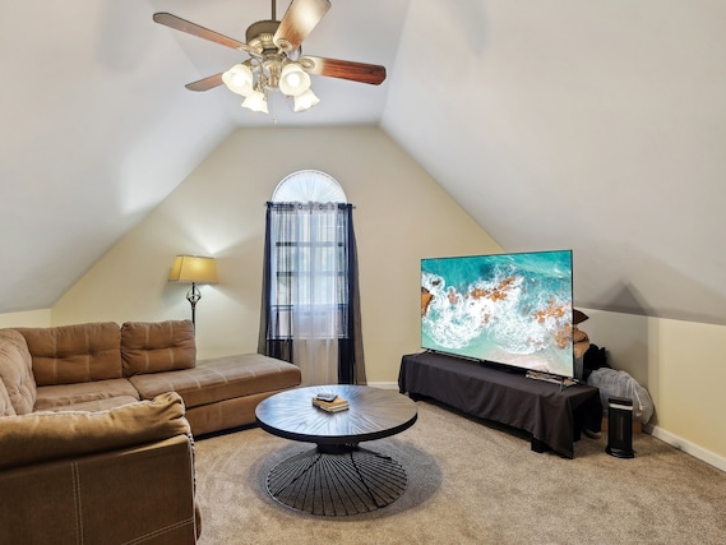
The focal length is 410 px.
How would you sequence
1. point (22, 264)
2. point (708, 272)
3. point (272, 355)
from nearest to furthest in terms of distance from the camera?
point (708, 272) → point (22, 264) → point (272, 355)

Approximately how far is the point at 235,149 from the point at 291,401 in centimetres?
306

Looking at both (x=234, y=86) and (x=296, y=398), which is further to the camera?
(x=296, y=398)

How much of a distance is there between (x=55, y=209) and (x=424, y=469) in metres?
3.18

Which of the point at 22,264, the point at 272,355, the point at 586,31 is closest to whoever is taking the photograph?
the point at 586,31

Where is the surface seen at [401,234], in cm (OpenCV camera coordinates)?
(44, -44, 478)

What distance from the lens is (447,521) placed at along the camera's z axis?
2.12m

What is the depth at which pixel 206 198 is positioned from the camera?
4.55 metres

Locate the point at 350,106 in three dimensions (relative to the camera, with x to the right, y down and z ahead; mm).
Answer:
(-131, -1647, 4111)

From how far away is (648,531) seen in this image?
2.07 metres

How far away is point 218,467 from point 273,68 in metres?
2.48

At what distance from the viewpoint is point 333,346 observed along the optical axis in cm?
460

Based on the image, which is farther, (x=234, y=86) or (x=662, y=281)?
(x=662, y=281)

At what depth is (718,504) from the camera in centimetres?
230

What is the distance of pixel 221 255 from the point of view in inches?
180

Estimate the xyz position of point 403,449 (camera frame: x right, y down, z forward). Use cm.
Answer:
(29, 128, 299)

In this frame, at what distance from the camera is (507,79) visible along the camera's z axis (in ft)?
8.58

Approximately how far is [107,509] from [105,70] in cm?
238

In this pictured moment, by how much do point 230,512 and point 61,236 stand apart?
2.61 meters

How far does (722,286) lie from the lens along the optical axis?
98.9 inches

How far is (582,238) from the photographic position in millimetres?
3308

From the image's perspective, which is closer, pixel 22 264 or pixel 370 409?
pixel 370 409

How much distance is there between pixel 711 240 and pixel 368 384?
3292 millimetres
